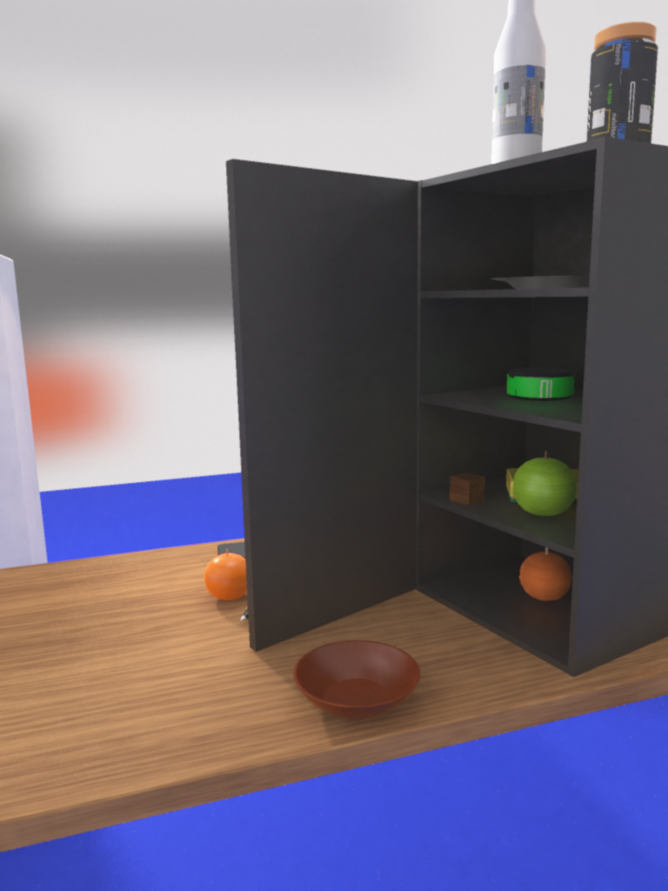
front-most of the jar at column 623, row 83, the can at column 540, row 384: the jar
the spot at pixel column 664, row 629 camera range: 34.3in
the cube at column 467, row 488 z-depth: 36.7in
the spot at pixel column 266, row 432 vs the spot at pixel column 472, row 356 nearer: the spot at pixel column 266, row 432
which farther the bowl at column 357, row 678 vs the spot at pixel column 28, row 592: the spot at pixel column 28, row 592
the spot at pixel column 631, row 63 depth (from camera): 28.6in
